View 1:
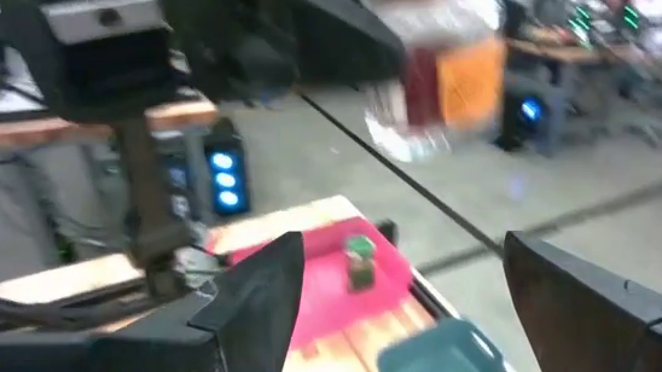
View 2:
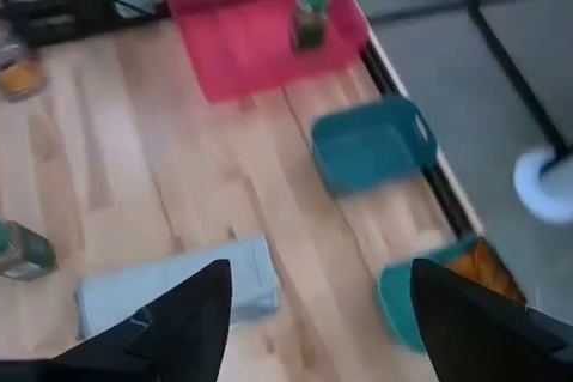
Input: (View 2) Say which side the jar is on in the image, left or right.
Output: Left.
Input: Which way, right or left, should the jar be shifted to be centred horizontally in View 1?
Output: Left.
